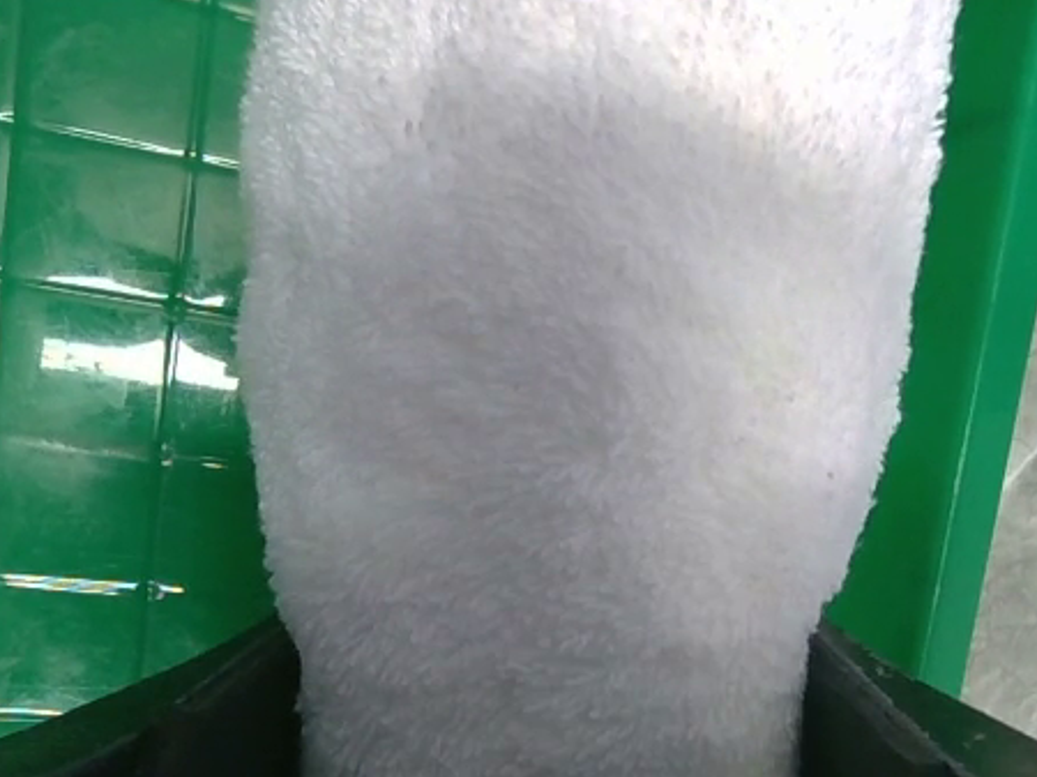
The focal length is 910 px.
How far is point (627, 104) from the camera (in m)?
0.091
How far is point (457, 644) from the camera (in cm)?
9.9
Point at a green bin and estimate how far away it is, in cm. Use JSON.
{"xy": [1008, 293], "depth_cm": 14.2}
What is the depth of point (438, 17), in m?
0.090
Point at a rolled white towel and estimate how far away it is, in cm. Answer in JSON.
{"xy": [574, 363], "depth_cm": 9.4}
